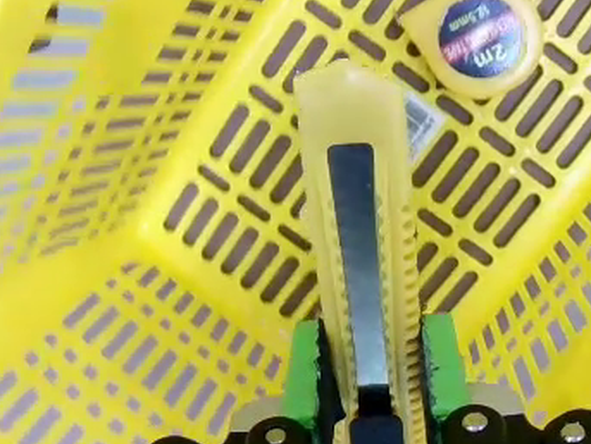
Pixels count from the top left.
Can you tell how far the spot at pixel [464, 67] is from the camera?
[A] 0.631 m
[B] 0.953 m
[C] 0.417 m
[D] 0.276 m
D
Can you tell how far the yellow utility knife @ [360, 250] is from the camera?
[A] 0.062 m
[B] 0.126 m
B
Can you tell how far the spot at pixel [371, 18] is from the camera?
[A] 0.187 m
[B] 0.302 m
B
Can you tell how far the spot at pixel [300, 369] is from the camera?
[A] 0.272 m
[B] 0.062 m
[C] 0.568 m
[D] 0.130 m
D
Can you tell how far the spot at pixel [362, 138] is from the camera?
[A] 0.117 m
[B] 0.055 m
A
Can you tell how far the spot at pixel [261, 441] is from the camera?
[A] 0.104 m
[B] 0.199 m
A
